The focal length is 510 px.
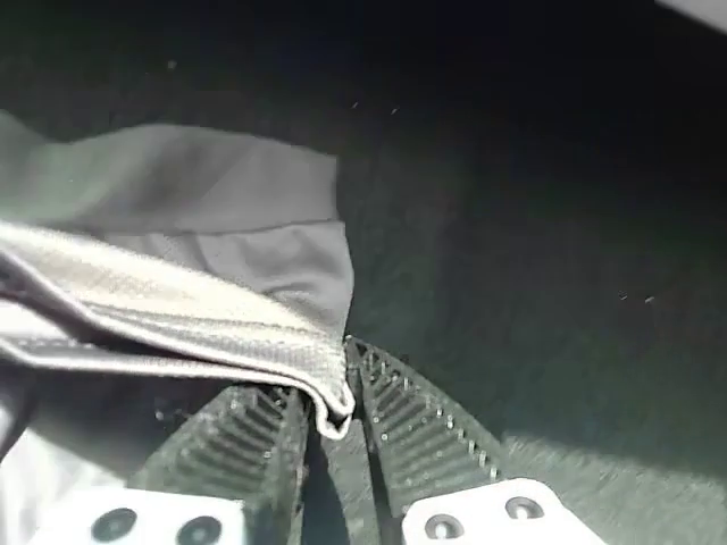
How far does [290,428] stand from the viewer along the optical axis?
93 millimetres

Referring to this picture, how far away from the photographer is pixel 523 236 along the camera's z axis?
24.4 centimetres

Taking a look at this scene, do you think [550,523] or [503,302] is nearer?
[550,523]

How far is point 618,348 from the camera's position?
0.801 feet

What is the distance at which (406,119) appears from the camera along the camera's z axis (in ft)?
0.792

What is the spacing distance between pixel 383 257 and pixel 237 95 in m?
0.094

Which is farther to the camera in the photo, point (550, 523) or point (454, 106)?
point (454, 106)

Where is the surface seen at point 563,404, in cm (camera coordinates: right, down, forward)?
(8.5, 6.0, 23.2)

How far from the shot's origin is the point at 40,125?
0.202 m

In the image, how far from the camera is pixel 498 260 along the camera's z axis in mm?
239

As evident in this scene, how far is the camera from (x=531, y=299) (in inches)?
9.39

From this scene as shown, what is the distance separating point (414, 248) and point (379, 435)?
147 mm

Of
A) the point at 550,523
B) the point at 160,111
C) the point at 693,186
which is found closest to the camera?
the point at 550,523

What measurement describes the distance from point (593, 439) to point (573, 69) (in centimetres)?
18.3

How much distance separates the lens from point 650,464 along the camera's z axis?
0.237 metres

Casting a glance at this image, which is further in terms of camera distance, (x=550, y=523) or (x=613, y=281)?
(x=613, y=281)

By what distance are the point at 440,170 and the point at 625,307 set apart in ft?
0.366

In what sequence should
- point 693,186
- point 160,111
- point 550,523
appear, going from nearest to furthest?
1. point 550,523
2. point 160,111
3. point 693,186

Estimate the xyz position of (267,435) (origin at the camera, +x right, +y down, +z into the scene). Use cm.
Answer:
(-1.9, 2.8, 8.9)

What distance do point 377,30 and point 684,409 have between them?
23.3 centimetres

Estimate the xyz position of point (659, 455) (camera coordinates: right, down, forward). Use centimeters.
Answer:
(13.2, 8.5, 23.9)

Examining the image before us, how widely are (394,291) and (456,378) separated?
4.6 centimetres

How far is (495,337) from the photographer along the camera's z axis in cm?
23.1
